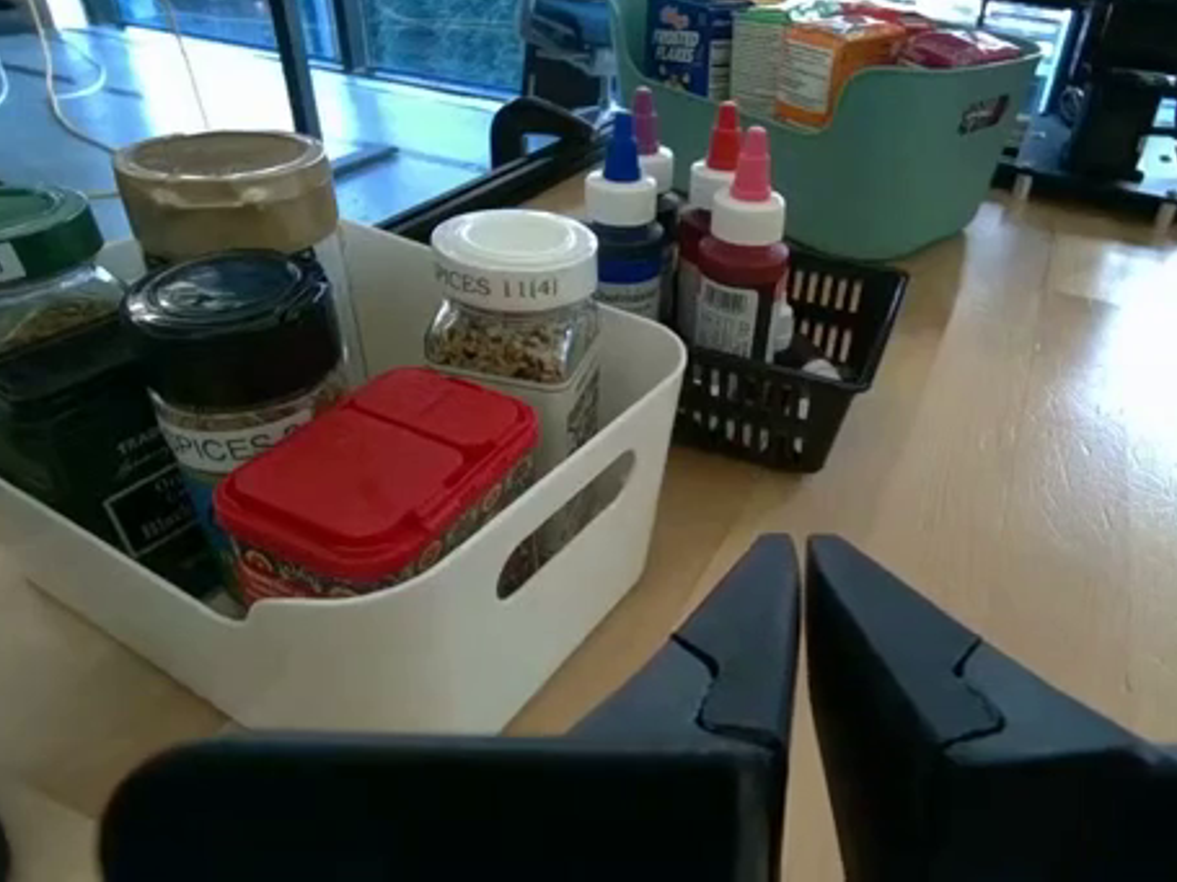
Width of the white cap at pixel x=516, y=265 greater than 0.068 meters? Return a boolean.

false

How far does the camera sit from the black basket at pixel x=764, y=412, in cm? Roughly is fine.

33 centimeters

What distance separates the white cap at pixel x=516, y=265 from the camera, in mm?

215 millimeters

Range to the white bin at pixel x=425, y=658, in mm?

185 millimeters

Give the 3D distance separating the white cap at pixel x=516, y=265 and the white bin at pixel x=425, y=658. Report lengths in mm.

98 millimeters

